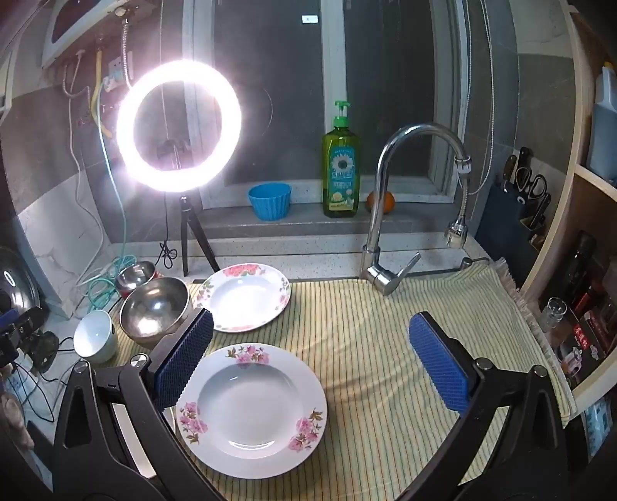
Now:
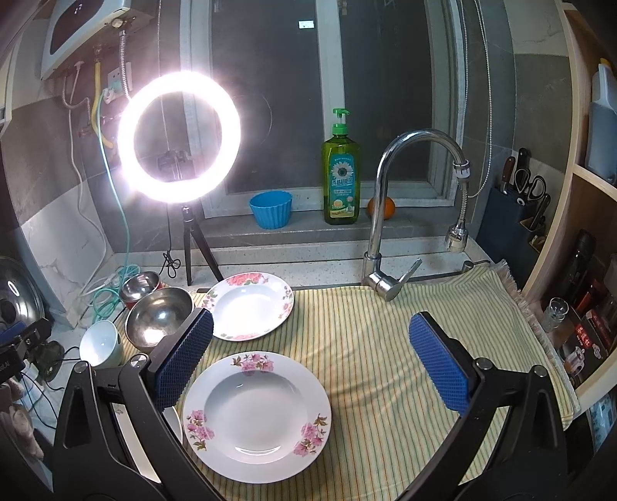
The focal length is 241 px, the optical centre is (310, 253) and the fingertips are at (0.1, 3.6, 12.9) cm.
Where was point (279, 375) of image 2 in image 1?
[275, 368]
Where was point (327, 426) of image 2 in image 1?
[323, 421]
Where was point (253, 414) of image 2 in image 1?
[247, 407]
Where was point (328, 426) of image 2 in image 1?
[324, 421]
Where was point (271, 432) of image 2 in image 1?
[265, 426]
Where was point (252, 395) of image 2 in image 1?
[246, 388]
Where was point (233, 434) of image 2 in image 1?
[226, 428]
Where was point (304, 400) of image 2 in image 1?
[300, 394]
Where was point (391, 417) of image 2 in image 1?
[387, 413]
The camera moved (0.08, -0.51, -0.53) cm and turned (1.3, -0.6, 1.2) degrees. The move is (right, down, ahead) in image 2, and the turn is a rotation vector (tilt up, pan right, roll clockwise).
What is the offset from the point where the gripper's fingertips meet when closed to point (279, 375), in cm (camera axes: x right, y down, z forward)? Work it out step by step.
Match in image 1: (275, 368)
Lens distortion: too large to triangulate
Estimated depth ~ 30.5 cm
Right of the camera ~ -4.3 cm
Down from the camera ~ 17.1 cm
Offset = (right, down, depth) - fingertips = (-4.3, 17.1, 30.5) - (0.1, 3.6, 12.9) = (-4.4, 13.5, 17.6) cm
If I closed now, would that point be between the fingertips? no
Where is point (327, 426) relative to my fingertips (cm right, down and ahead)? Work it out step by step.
Match in image 1: (323, 421)
Lens distortion: too large to triangulate
Estimated depth ~ 23.9 cm
Right of the camera ~ 2.2 cm
Down from the camera ~ 21.2 cm
Offset = (right, down, depth) - fingertips = (2.2, 21.2, 23.9) - (0.1, 3.6, 12.9) = (2.1, 17.6, 11.0) cm
If I closed now, would that point be between the fingertips? no
